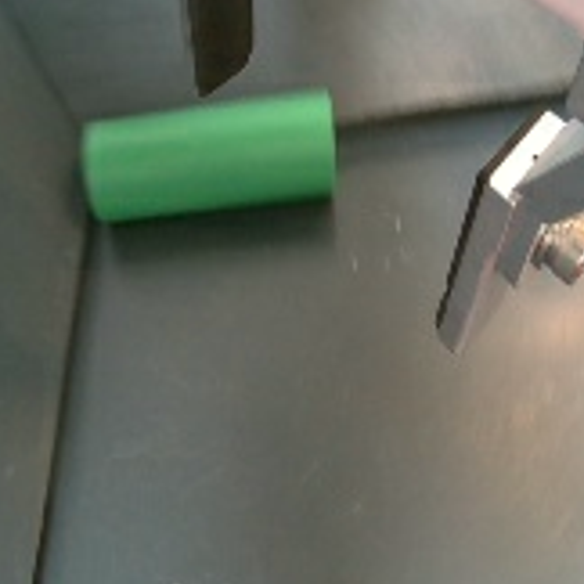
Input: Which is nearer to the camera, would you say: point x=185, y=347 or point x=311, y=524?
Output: point x=311, y=524
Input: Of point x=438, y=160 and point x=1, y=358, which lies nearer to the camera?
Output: point x=1, y=358
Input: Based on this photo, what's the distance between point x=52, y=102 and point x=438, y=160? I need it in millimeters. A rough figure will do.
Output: 172
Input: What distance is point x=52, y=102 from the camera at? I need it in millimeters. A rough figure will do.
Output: 247
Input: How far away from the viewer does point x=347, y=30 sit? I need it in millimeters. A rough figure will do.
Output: 250
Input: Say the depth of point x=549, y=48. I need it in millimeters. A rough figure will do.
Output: 252
